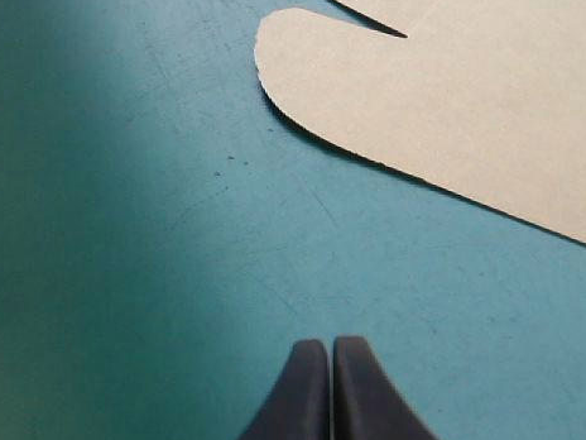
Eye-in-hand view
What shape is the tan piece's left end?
It is a rounded lobe, a bit like a thumb.

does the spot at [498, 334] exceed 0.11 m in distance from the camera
yes

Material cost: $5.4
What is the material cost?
The material cost is $5.4.

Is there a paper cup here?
No, there isn't.

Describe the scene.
A flat tan piece that looks like cardboard lies on a scuffed teal surface, at the upper right. Two dark gripper fingers show at the bottom edge of the view.

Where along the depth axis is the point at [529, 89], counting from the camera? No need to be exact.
0.34 m

